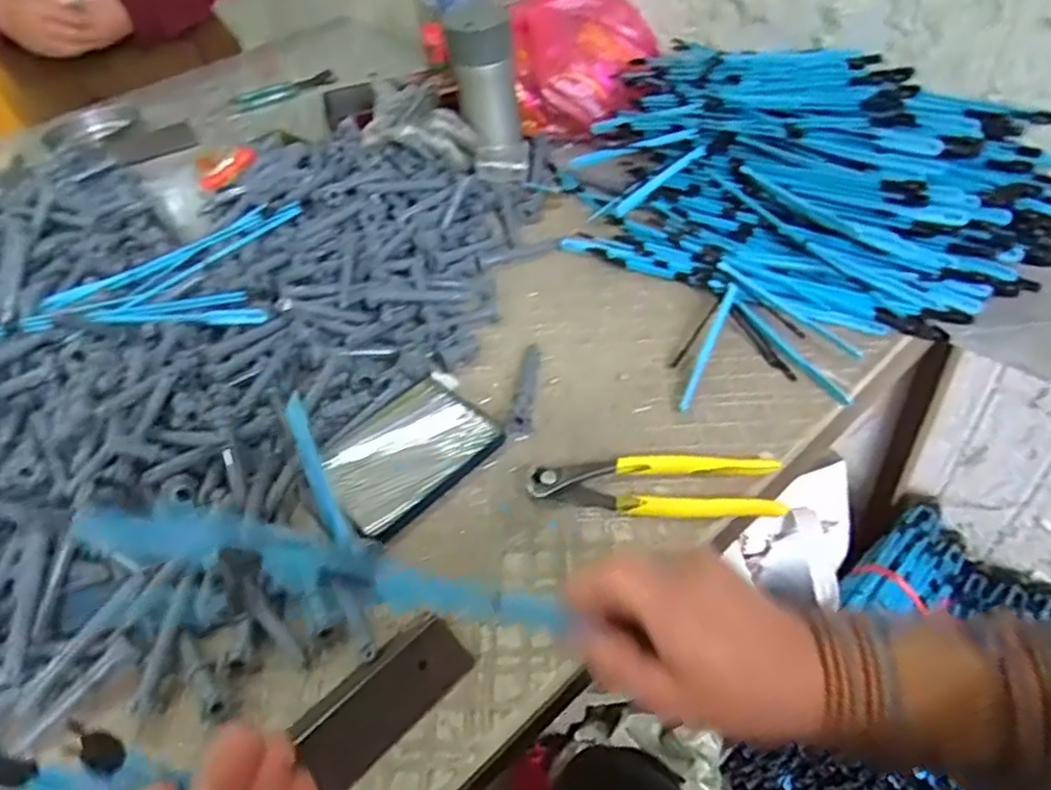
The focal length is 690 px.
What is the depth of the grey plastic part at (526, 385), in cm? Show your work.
Edges: (530, 344), (519, 438)
True span across the view ≈ 7.5 cm
Span in the image = sqrt((530 - 519)^2 + (438 - 344)^2) = 95 px
Distance from the camera = focal length * true span / span in the image = 690 * 7.5 / 95 = 54.5 cm
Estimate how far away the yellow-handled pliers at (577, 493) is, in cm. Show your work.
Edges: (532, 470), (779, 469)
True span across the view ≈ 16.7 cm
Span in the image = sqrt((779 - 532)^2 + (470 - 469)^2) = 247 px
Distance from the camera = focal length * true span / span in the image = 690 * 16.7 / 247 = 46.7 cm
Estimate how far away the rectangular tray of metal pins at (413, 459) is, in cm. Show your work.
Edges: (343, 512), (473, 404)
True span across the view ≈ 12.6 cm
Span in the image = sqrt((473 - 343)^2 + (512 - 404)^2) = 169 px
Distance from the camera = focal length * true span / span in the image = 690 * 12.6 / 169 = 51.4 cm
